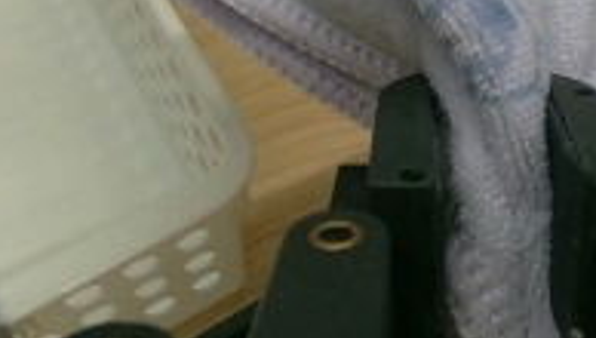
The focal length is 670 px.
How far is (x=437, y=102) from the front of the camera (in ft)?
0.304

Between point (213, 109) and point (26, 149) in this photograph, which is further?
point (26, 149)

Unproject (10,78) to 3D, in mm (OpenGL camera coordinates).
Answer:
(-118, 39, -299)

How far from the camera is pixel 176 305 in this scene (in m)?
0.226

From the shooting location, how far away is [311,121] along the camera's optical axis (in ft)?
0.927

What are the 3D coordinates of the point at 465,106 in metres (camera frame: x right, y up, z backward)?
(0.023, 0.008, -0.088)

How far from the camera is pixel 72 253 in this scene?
164 mm

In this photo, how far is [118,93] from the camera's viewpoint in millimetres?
292

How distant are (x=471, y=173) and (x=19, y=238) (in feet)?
0.686

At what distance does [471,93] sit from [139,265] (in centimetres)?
12.8

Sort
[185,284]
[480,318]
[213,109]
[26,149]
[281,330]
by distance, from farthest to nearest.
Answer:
1. [26,149]
2. [185,284]
3. [213,109]
4. [480,318]
5. [281,330]

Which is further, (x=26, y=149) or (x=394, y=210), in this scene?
(x=26, y=149)

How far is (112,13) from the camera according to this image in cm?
28.3

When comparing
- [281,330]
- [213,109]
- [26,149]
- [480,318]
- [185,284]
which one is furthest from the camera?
[26,149]

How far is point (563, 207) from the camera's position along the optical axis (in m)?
0.081

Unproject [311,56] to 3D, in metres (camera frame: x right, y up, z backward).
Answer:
(0.003, 0.019, -0.112)

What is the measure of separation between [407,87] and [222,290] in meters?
0.155

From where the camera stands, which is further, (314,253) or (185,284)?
(185,284)

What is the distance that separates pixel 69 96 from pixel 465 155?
23.6 centimetres

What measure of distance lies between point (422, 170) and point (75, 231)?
206mm

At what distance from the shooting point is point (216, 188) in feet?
0.563

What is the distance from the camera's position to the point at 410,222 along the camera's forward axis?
0.075 m

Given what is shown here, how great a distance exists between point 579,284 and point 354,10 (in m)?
0.048
